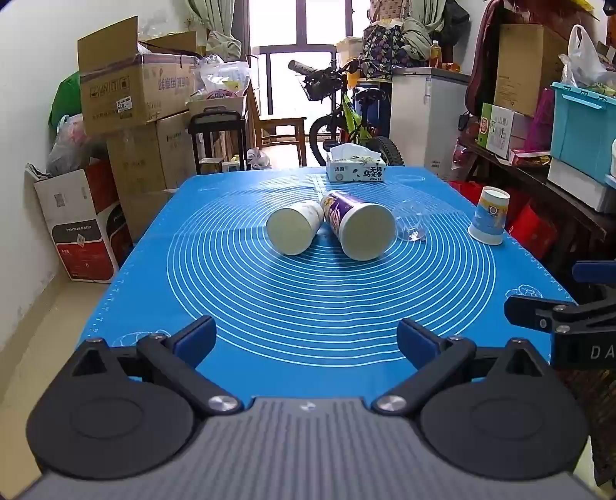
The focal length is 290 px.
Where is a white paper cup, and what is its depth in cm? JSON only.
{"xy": [292, 226], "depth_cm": 39.1}
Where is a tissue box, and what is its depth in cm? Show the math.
Location: (347, 162)
Endpoints: (356, 144), (356, 181)
Size in pixels = 181 - 144 = 37 px
True size ~ 8.8 cm
Depth = focal length * true size / size in pixels = 290 * 8.8 / 37 = 69.0 cm
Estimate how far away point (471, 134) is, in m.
1.243
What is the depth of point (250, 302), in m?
0.331
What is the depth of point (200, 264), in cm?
39.5
